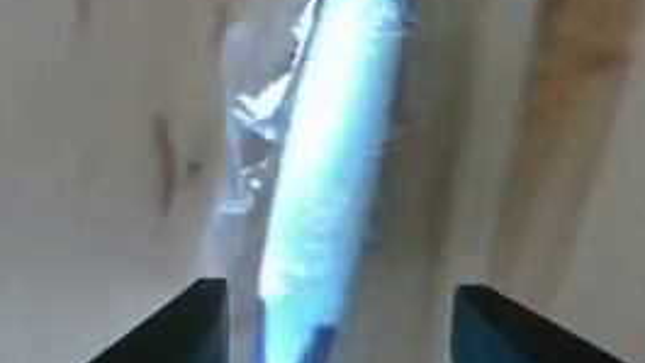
[INFO] lens-to-wrapped toothbrush at <339, 66> distance (inches): 4.2
[INFO] measured depth of the spot at <592, 157> (inches): 4.8
[INFO] true distance the spot at <303, 32> to the wrapped toothbrush at <339, 66> (inches): 0.3
[INFO] camera range to the spot at <351, 327> (inches): 4.8
[INFO] depth of the spot at <434, 244> (inches): 4.8
[INFO] distance from camera to the spot at <303, 32> (inches): 4.3
[INFO] the spot at <378, 210> distance to camera (inches): 4.6
